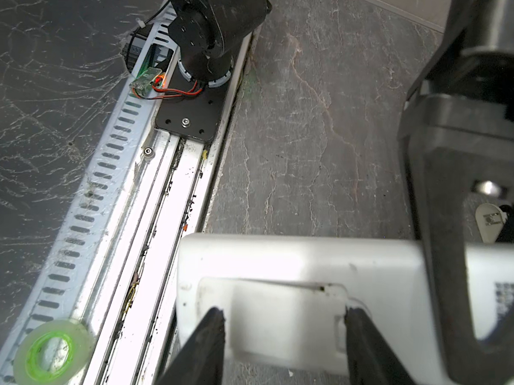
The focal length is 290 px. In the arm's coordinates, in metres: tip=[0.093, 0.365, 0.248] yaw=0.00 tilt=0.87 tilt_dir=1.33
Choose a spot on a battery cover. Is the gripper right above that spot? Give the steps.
Battery cover: pixel (280, 297)
Where the gripper would land: (271, 314)
Error right in the image: about 0.003 m
Error up in the image: about 0.005 m
Image right, in the arm's axes = (cos(yaw), sin(yaw)) = (cos(0.00), sin(0.00)) = (1.000, 0.000)
Image up, in the arm's axes = (-sin(yaw), cos(yaw)) = (0.000, 1.000)
Move = error right * image right + error up * image up = 0.003 * (1.000, 0.000) + 0.005 * (0.000, 1.000) = (0.003, 0.005) m
Goal = tip + move = (0.093, 0.365) + (0.003, 0.005) = (0.096, 0.370) m
Length of the move = sqrt(0.003^2 + 0.005^2) = 0.006 m
Lined up (within 0.02 m)? 0.006 < 0.02, so yes
